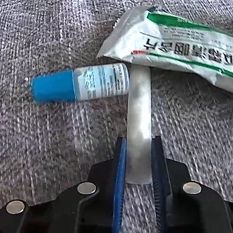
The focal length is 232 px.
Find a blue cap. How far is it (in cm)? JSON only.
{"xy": [55, 86], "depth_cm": 12.4}
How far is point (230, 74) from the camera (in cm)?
13.5
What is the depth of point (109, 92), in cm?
13.2
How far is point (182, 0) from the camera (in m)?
0.205
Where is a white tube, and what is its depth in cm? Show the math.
Position in the image: (139, 115)
Edge pixels: (126, 124), (151, 124)
Apparent span = 151 - 126 = 25 px
Actual span ≈ 1.4 cm
Depth = focal length · actual span / apparent span = 232 · 1.4 / 25 = 13.0 cm
